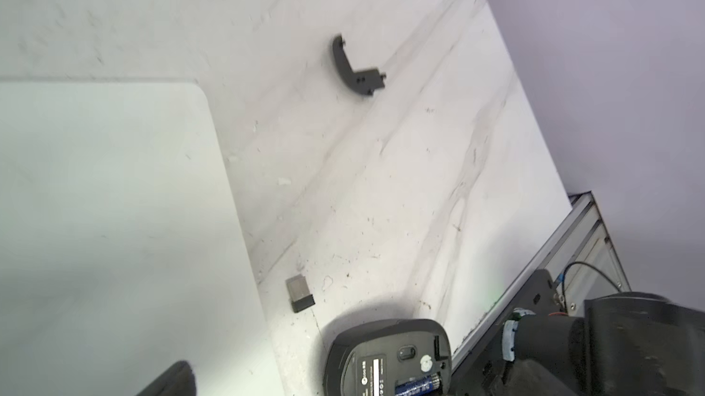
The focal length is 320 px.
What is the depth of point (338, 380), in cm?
19.5
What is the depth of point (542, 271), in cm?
37.0
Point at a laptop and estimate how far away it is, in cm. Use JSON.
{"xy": [59, 240], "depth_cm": 14.4}
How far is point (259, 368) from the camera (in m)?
0.183
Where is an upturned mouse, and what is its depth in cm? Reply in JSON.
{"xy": [386, 373], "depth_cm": 20.7}
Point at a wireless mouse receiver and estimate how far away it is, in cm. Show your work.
Location: (300, 294)
Endpoints: (292, 277), (305, 309)
Apparent size = sqrt((305 - 292)^2 + (309 - 277)^2) = 35 px
Physical size ≈ 2.1 cm
Distance = focal length * physical size / apparent size = 320 * 2.1 / 35 = 19.2 cm
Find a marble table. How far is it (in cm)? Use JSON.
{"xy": [379, 195], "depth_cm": 27.1}
